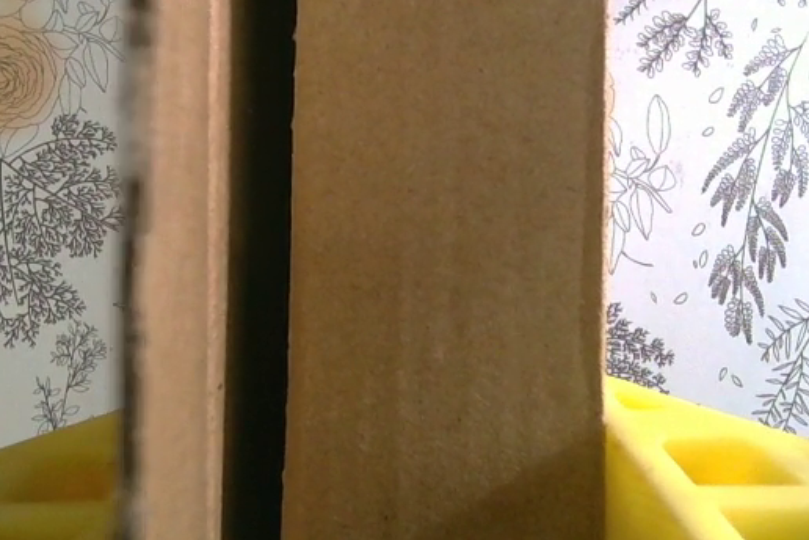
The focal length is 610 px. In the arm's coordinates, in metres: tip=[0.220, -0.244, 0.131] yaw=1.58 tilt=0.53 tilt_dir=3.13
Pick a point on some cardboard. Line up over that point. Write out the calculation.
Cardboard: pixel (447, 361)
Spot straight below the gripper: (399, 406)
Error right in the picture ≈ 0.005 m
Error up in the picture ≈ 0.013 m
Picture right, in the arm's axes = (cos(yaw), sin(yaw)) = (cos(1.58), sin(1.58)) = (-0.009, 1.000)
Picture up, in the arm's axes = (-sin(yaw), cos(yaw)) = (-1.000, -0.009)
Move = error right × picture right + error up × picture up = 0.005 × (-0.009, 1.000) + 0.013 × (-1.000, -0.009) = (-0.013, 0.005) m
New position = tip + move = (0.220, -0.244) + (-0.013, 0.005) = (0.207, -0.239) m
Length of the move = √((-0.013)² + 0.005²) = 0.014 m
Lined up already (within 0.02 m)? 0.014 < 0.02, so yes
